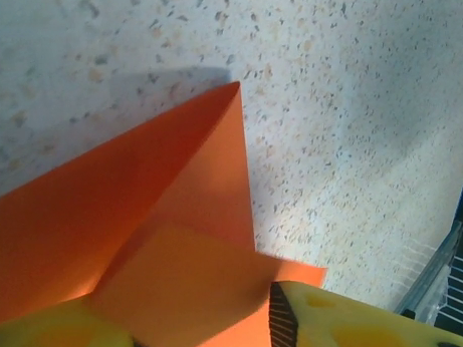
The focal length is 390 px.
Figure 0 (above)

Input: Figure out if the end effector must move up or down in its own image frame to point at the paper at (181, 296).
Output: For pointing at the paper at (181, 296), the required shift in the wrist image is up.
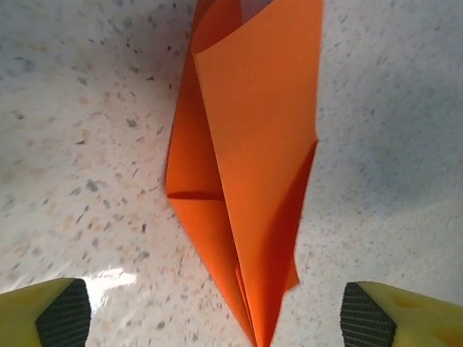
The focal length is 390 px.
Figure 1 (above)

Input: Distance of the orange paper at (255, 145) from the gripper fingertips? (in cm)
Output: The distance separating the orange paper at (255, 145) from the fingertips is 6.5cm.
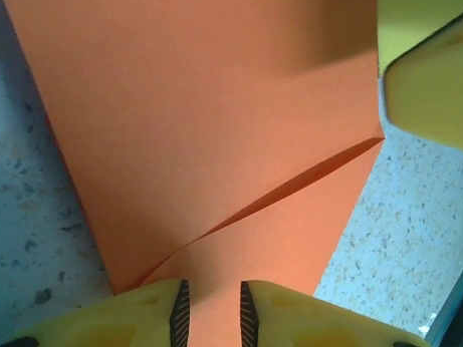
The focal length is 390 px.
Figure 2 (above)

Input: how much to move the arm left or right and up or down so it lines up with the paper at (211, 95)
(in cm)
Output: Getting the TCP in line with the paper at (211, 95) takes 0.1cm left and 4.2cm up.
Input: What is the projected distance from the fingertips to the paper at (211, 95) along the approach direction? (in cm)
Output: The remaining forward travel before the fingers are even with the paper at (211, 95) is 2.4cm.
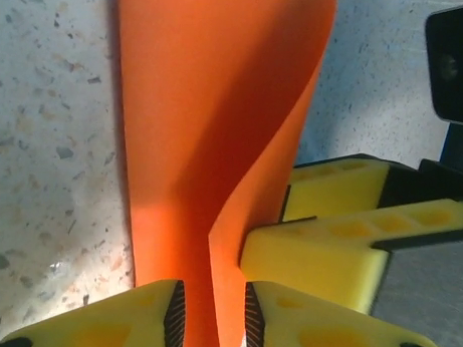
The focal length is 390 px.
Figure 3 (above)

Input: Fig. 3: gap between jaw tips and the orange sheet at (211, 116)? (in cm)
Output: The straight-line distance between the gripper tips and the orange sheet at (211, 116) is 5.1cm.
